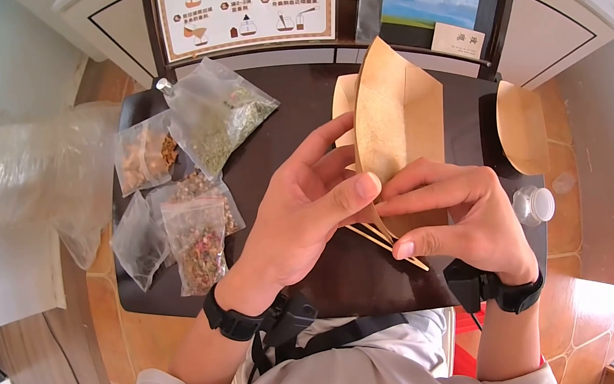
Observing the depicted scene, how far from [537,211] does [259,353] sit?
49.6cm

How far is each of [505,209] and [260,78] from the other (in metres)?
0.393

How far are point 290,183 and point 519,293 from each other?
214 millimetres

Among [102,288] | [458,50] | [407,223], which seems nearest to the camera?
[407,223]

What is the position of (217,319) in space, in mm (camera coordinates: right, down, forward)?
(-80, 107, 214)

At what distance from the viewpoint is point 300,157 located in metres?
0.213

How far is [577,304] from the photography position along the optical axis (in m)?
0.926

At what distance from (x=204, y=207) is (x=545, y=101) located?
1.964 m

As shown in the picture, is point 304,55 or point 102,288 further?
point 102,288

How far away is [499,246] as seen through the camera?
162mm

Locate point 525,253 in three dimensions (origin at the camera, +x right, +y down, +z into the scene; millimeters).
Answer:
(170, 42, 165)

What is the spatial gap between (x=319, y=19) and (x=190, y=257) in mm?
419

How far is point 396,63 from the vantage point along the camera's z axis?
0.227m

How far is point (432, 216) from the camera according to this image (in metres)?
0.240

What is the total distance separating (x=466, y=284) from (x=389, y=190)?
4.45 inches

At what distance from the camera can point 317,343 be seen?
35.4cm

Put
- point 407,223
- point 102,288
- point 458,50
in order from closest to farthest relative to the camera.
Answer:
point 407,223, point 458,50, point 102,288

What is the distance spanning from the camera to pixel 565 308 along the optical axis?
2.961 feet

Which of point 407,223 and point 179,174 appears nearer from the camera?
point 407,223

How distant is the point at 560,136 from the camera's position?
1145 mm

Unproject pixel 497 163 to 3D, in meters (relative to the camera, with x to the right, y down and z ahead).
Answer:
(0.334, -0.064, 0.414)

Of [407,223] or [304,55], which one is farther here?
[304,55]

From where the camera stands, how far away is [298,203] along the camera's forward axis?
19.8 centimetres
